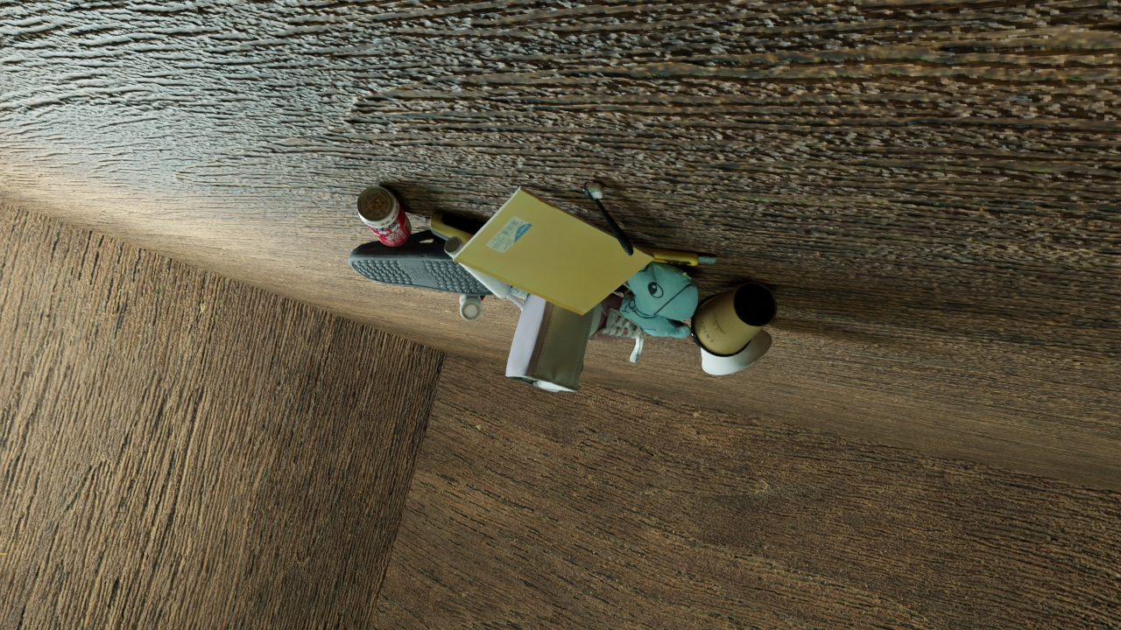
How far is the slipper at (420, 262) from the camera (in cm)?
121.3
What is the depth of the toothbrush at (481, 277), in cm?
115.0
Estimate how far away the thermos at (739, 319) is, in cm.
110.4
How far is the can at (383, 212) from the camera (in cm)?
111.2
